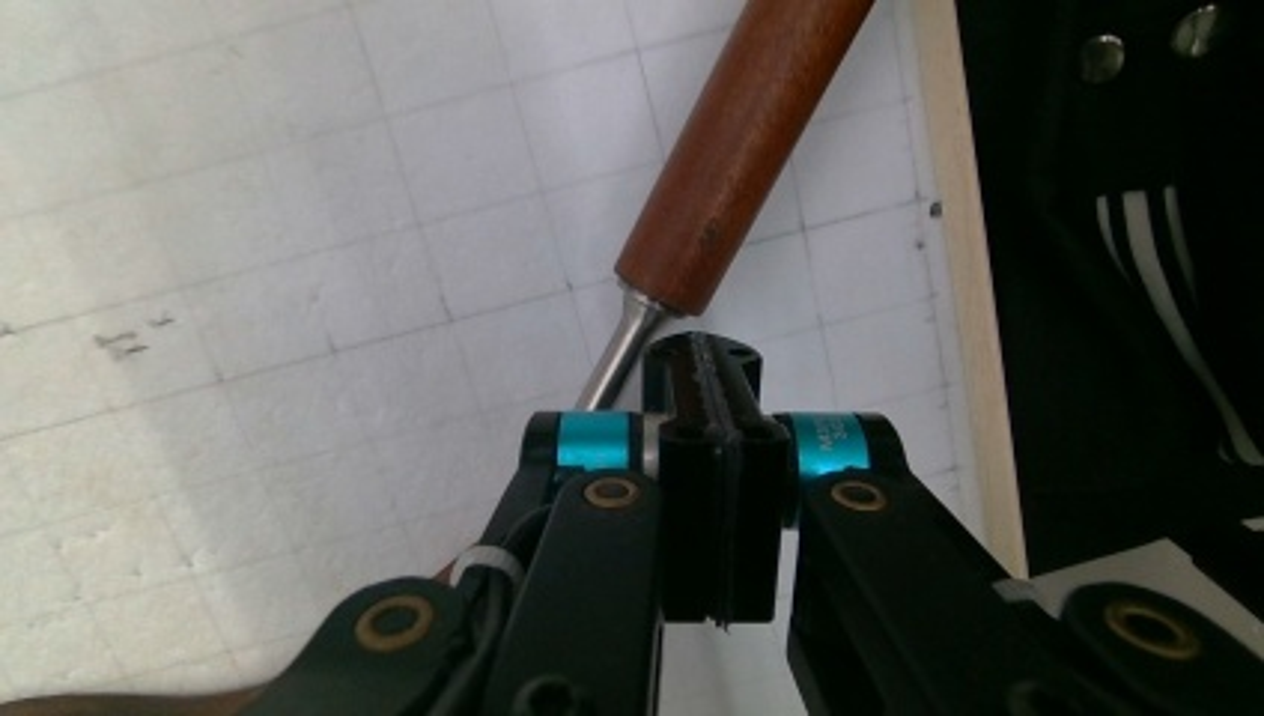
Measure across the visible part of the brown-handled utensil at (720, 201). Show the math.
Actual size ≈ 1.6 cm
Edges: (664, 171), (753, 220)
Size in pixels = √((753 − 664)² + (220 − 171)²) = 102 px
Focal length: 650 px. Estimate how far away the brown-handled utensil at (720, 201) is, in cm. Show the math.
Distance = focal length × actual size / size in pixels = 650 × 1.6 / 102 = 10.2 cm
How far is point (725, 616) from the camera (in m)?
0.069
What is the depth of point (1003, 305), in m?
0.270
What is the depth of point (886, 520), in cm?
5.9
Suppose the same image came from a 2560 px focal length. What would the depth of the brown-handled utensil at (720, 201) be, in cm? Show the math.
Distance = focal length × actual size / size in pixels = 2560 × 1.6 / 102 = 40.2 cm
